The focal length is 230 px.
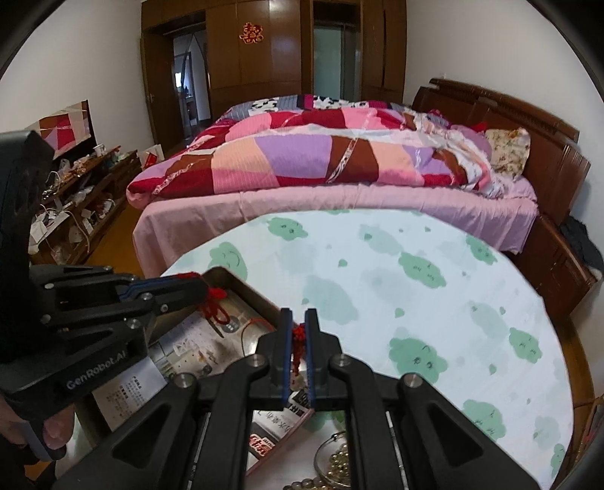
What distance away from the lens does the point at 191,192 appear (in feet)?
2.263

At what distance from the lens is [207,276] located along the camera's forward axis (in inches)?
8.14

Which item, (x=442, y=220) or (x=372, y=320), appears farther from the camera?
(x=442, y=220)

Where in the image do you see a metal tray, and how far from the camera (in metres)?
[223,271], 0.213 metres

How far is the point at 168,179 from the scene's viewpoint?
0.687 meters

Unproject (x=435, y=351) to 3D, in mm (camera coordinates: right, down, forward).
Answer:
(139, 93, 185)

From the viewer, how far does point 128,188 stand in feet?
2.240

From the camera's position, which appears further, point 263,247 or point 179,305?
point 263,247

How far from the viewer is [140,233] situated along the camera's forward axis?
0.692 metres

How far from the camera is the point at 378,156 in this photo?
0.737 meters

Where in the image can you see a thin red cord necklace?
[217,307]

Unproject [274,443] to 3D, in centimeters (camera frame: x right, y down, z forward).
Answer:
(-1.5, 14.0, 13.2)

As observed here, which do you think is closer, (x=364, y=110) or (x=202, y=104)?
(x=364, y=110)

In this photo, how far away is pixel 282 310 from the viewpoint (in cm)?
11.8

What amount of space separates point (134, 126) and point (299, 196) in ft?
9.037

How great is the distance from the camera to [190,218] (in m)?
0.688

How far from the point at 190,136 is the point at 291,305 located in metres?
4.297

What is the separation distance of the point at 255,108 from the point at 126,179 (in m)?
1.308

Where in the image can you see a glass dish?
[336, 458]

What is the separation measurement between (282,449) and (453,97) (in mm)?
2482
